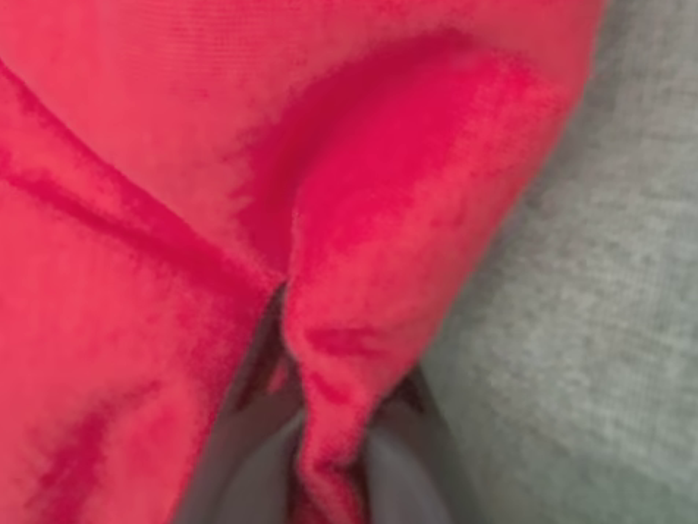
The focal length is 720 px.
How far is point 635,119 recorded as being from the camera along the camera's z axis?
71 millimetres

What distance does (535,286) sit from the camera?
8.0 centimetres

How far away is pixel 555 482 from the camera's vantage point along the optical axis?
0.277ft

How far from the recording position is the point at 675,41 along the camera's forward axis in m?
0.07

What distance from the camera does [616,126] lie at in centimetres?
7.2

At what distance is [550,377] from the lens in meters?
0.08

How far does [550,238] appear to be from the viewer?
0.256 feet

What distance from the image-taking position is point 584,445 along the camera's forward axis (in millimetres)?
81
